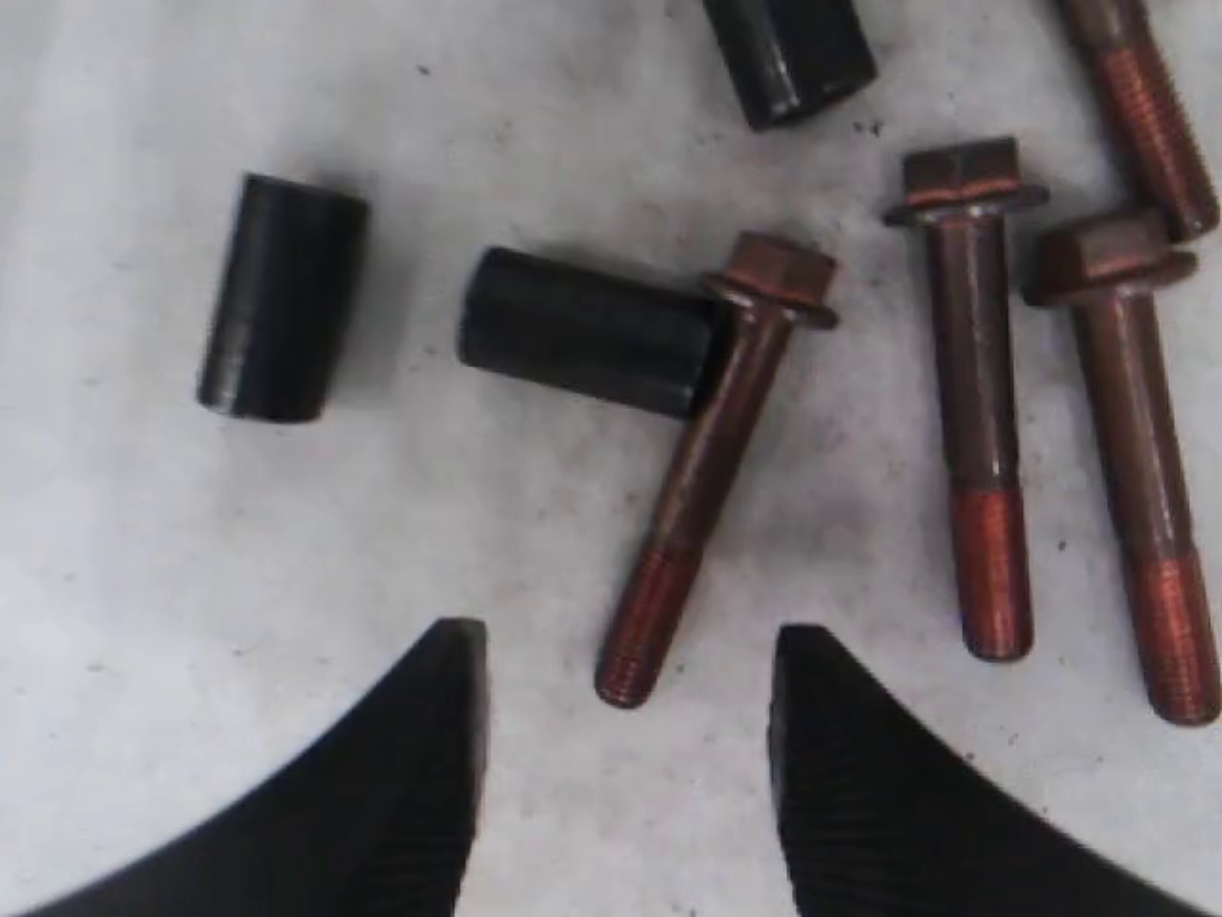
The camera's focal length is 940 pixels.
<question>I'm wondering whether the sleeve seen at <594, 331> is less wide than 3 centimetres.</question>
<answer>Yes.</answer>
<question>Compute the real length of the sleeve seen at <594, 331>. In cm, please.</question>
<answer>Approximately 3.6 centimetres.</answer>
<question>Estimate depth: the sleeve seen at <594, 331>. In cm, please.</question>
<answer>Approximately 12.7 centimetres.</answer>
